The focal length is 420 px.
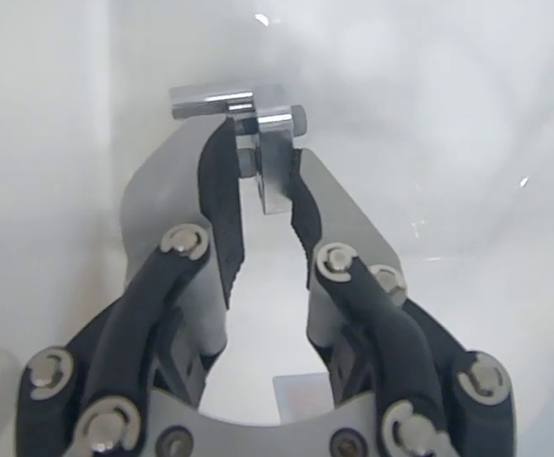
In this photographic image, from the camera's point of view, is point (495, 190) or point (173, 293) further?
point (495, 190)

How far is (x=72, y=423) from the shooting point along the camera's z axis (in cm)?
7.3

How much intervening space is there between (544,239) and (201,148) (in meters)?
0.204

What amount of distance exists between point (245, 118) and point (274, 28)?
0.099 feet

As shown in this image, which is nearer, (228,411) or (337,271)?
(337,271)

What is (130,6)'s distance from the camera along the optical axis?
113 mm

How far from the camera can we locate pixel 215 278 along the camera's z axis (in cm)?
9.5

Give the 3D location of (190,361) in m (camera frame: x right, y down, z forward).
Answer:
(-0.019, 0.029, 0.094)

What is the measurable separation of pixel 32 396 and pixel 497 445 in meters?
0.077

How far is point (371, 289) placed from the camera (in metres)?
0.087

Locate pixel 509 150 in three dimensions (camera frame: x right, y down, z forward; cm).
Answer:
(10.2, -3.4, 18.4)

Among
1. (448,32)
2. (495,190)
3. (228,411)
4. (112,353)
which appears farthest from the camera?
(228,411)

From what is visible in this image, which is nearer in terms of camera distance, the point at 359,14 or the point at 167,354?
the point at 167,354

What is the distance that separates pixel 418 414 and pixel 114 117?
0.121 m

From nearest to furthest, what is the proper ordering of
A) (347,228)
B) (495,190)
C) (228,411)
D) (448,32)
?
(347,228)
(448,32)
(495,190)
(228,411)

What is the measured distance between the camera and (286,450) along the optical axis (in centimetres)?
6.5

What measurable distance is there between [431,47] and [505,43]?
0.099 feet

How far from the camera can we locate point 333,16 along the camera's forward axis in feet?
0.410

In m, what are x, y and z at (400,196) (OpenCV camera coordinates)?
(0.055, -0.014, 0.188)

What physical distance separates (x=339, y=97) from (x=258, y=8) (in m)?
0.044

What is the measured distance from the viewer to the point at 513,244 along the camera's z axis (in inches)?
8.96

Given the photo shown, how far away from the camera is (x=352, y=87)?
0.144 meters

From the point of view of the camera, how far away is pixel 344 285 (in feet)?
0.289
